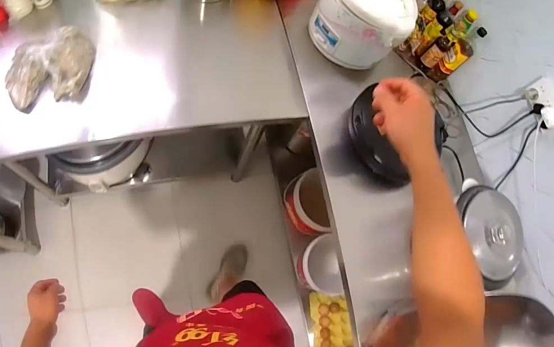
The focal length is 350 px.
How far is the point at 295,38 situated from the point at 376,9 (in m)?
0.287

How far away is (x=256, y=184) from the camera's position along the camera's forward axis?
5.222 feet

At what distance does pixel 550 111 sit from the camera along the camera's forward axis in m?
0.694

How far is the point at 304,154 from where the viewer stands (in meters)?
1.518

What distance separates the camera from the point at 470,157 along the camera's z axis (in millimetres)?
1048

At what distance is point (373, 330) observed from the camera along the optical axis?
74.4 centimetres

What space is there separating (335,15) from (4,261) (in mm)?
1671

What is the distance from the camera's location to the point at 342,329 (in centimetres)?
128.5

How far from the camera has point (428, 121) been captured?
43.3cm

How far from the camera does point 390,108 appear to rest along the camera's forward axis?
0.448 m

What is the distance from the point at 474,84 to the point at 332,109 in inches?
21.76

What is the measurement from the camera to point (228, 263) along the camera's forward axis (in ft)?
4.584

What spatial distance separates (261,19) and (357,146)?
21.22 inches

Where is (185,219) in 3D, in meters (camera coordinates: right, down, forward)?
(-0.416, 0.203, 1.517)

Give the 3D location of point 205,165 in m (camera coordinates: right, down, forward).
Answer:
(-0.318, -0.038, 1.510)

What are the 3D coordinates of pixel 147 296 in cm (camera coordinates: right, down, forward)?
(-31.5, 29.3, 75.0)

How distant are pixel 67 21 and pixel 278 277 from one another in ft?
6.438
